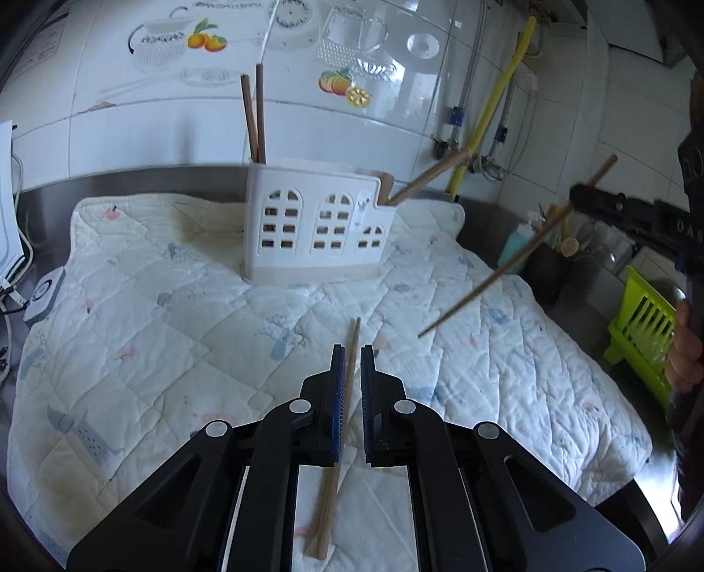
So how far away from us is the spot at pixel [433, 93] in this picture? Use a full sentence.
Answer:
Seen from the camera, the spot at pixel [433, 93] lies at a depth of 42.4 centimetres.
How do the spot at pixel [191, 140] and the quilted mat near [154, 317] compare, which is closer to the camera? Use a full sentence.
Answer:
Of the quilted mat near [154, 317] and the spot at pixel [191, 140], the one nearer the lens is the quilted mat near [154, 317].
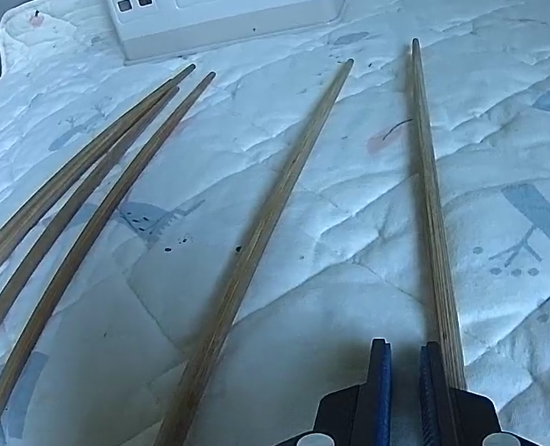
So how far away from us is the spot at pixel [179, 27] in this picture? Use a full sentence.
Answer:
Seen from the camera, the spot at pixel [179, 27] lies at a depth of 34.7 centimetres.
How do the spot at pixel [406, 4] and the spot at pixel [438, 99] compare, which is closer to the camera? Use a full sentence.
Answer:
Of the spot at pixel [438, 99] and the spot at pixel [406, 4], the one nearer the lens is the spot at pixel [438, 99].
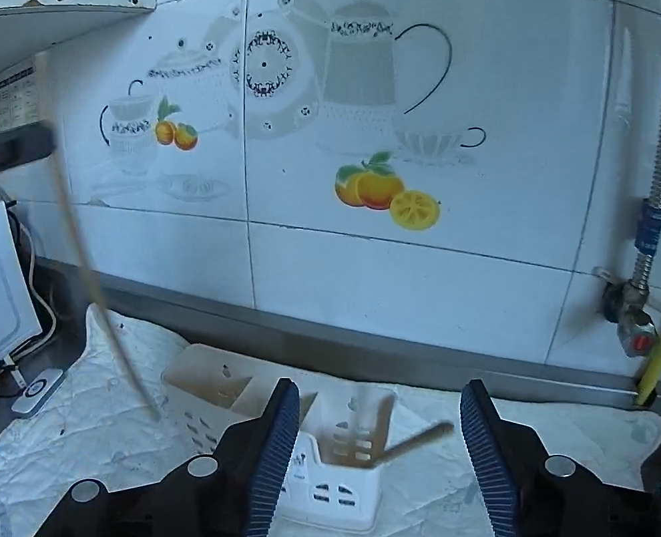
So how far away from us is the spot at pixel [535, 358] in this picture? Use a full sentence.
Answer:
Seen from the camera, the spot at pixel [535, 358] lies at a depth of 37.8 centimetres.
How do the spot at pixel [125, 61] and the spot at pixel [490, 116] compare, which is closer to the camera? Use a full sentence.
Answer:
Of the spot at pixel [490, 116] and the spot at pixel [125, 61], the one nearer the lens is the spot at pixel [490, 116].
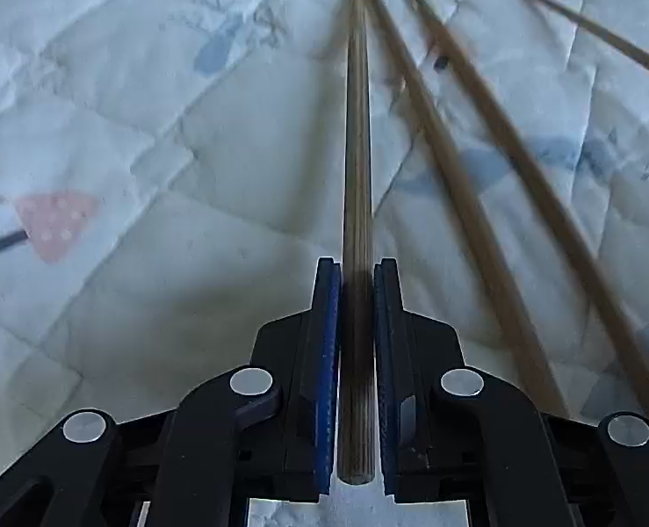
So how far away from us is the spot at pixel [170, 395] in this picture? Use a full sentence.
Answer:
Seen from the camera, the spot at pixel [170, 395] lies at a depth of 12.9 centimetres.
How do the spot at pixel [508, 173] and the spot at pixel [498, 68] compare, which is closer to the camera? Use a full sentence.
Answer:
Of the spot at pixel [498, 68] and the spot at pixel [508, 173], the one nearer the lens is the spot at pixel [508, 173].
